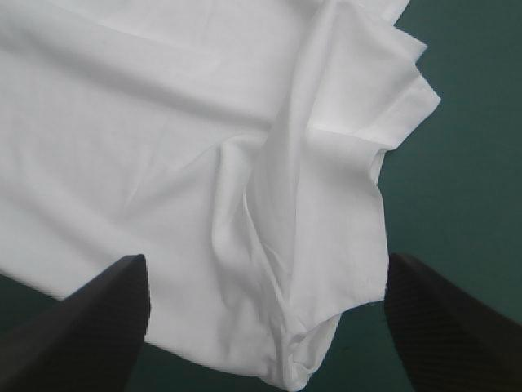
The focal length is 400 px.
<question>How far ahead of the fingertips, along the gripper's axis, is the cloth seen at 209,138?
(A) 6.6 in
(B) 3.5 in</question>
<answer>(A) 6.6 in</answer>
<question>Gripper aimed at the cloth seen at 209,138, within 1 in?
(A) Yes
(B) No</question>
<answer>(B) No</answer>
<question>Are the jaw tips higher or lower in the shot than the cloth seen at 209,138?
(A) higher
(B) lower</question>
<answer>(B) lower</answer>
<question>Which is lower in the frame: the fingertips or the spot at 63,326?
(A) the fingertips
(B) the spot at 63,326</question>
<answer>(B) the spot at 63,326</answer>
